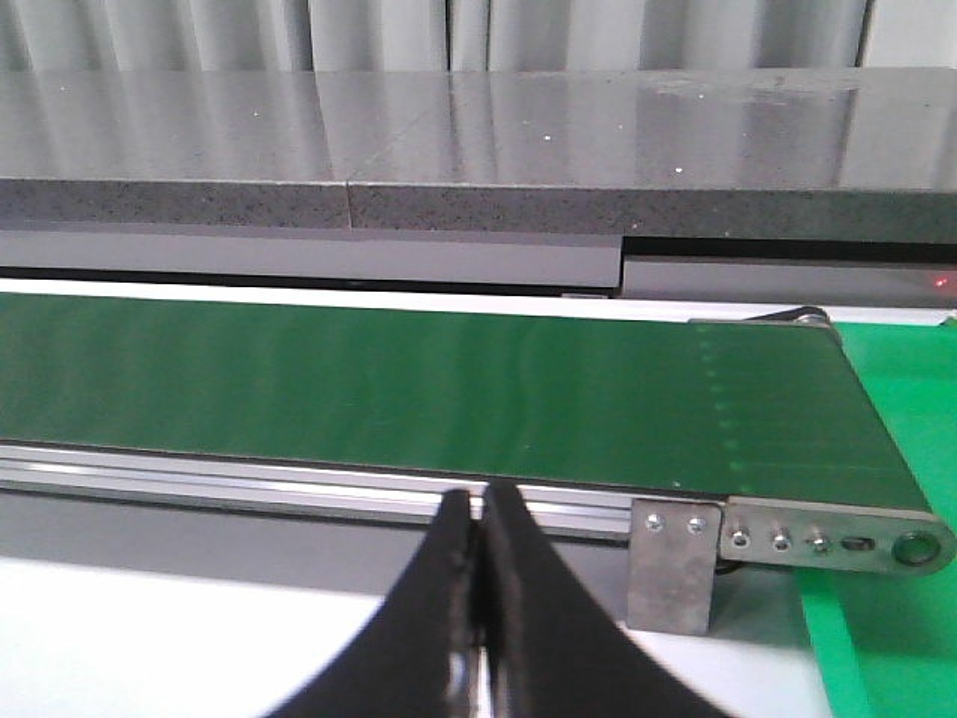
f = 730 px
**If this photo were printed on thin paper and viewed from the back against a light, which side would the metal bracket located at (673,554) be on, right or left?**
left

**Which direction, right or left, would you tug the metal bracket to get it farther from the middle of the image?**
right

